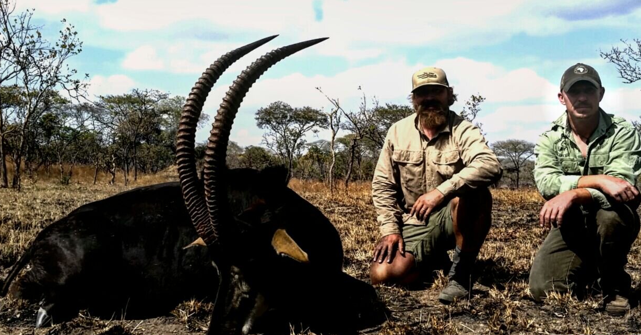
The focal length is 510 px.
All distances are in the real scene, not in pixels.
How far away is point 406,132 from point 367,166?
33732 mm

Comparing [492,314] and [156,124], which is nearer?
[492,314]

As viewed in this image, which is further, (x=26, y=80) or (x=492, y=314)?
(x=26, y=80)

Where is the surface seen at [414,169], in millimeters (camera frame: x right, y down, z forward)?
(856, 15, 4626)

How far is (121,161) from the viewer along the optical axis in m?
44.8

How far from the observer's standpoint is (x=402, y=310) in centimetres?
393

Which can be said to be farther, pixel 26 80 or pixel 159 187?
pixel 26 80

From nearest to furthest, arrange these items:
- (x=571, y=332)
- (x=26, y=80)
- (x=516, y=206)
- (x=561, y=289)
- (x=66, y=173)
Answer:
(x=571, y=332)
(x=561, y=289)
(x=516, y=206)
(x=26, y=80)
(x=66, y=173)

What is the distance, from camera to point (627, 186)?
141 inches

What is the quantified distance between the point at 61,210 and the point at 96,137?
37.2 m

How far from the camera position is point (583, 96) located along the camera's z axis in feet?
12.9

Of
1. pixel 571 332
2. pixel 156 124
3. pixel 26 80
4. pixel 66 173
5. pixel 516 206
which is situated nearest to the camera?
pixel 571 332

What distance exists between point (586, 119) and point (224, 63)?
281 cm

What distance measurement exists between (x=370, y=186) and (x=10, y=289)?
14.5 metres

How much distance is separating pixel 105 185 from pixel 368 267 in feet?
69.2

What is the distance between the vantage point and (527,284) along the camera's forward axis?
4453 mm

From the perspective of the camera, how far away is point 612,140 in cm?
389

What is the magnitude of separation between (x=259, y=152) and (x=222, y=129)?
42.2 m

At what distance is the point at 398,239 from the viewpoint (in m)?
4.40

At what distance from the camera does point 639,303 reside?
3.78 metres

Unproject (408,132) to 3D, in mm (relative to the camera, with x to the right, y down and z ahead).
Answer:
(821, -328, 4728)

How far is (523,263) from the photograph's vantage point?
213 inches

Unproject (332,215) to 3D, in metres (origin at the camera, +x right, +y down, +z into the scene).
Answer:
(0.23, 0.89, 9.37)
